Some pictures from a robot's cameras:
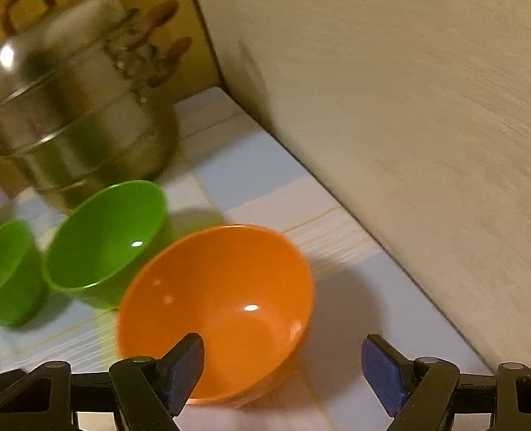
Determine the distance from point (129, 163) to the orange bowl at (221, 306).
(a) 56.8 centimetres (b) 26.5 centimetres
b
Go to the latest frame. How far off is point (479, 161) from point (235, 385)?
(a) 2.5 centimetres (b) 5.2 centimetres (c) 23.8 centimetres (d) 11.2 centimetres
c
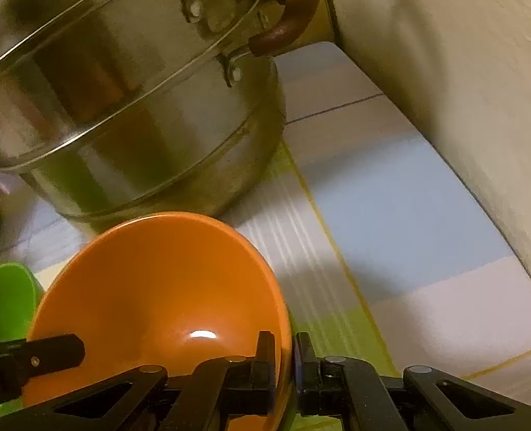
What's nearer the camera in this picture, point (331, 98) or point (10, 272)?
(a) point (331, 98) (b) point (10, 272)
b
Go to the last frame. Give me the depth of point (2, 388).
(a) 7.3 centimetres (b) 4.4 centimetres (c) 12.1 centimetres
c
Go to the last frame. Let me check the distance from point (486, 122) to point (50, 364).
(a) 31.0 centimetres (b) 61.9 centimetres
a
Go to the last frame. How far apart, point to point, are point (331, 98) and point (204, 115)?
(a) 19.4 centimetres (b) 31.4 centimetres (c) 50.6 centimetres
a
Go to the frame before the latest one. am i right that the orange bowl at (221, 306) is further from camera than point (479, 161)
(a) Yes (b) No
a
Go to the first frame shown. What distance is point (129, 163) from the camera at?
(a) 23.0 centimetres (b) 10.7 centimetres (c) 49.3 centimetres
c
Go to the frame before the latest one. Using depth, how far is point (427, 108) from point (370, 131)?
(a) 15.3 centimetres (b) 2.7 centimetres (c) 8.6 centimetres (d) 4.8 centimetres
c
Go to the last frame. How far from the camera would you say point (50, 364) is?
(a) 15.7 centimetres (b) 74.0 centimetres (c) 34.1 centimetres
a
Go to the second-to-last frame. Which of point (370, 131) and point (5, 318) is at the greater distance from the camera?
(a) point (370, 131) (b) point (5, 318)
b
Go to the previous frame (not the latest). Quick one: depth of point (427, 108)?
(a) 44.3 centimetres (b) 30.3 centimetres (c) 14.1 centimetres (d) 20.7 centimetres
d
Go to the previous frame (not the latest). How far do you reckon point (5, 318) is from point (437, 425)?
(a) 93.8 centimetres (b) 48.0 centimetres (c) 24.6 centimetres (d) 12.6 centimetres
b
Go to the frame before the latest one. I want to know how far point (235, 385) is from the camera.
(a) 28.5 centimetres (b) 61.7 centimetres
a
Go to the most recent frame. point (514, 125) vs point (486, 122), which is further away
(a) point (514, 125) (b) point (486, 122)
b
